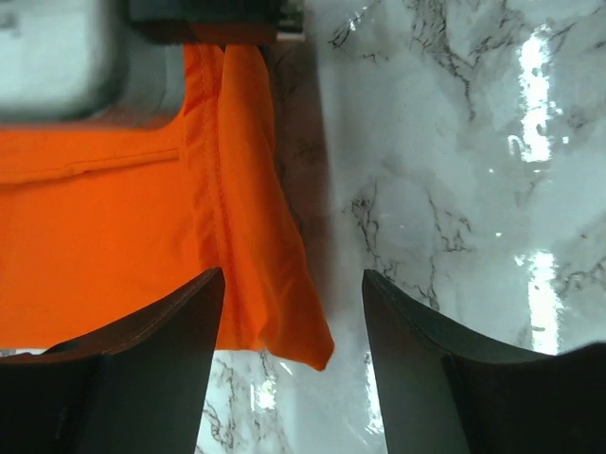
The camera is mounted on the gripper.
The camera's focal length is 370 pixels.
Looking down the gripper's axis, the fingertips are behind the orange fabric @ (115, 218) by 0.078 meters.
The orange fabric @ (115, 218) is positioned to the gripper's left.
